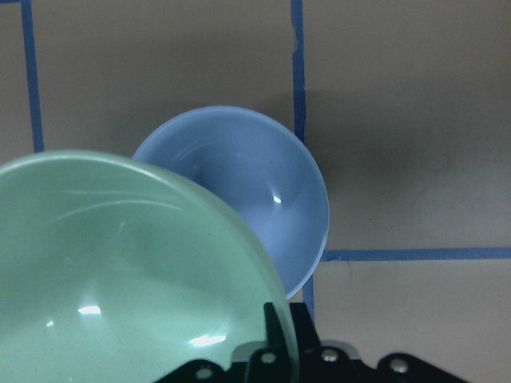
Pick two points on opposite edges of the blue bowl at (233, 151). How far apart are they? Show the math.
True span ≈ 13.8 cm
Edges: (179, 115), (324, 246)
Apparent span = sqrt((324 - 179)^2 + (246 - 115)^2) = 195 px
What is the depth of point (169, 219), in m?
0.173
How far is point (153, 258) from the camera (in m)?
0.181
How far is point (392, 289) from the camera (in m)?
0.329
